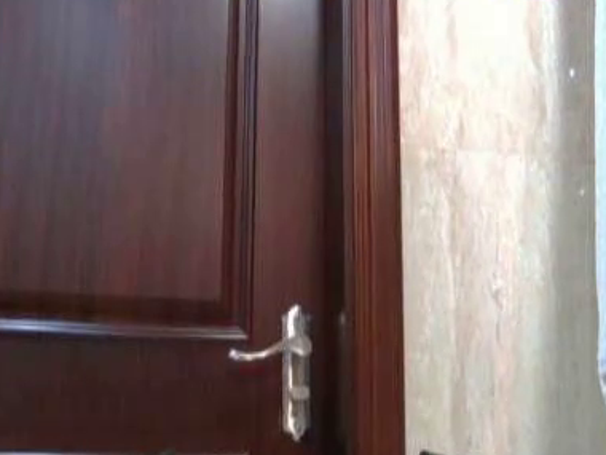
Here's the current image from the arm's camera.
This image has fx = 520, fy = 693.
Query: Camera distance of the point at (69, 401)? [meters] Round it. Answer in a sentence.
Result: The point at (69, 401) is at a depth of 0.67 meters.
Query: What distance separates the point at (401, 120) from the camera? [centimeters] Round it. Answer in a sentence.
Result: The distance between the lens and the point at (401, 120) is 75 centimeters.
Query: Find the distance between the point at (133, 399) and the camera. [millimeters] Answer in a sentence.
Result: The distance from the camera to the point at (133, 399) is 690 millimeters.
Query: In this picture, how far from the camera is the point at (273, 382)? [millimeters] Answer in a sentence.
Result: Along the camera's viewing axis, the point at (273, 382) is 736 millimeters out.
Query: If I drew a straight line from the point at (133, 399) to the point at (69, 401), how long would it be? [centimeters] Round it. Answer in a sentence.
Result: The point at (133, 399) and the point at (69, 401) sit about 9 centimeters from each other.
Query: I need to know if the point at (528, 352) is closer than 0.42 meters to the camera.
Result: nope
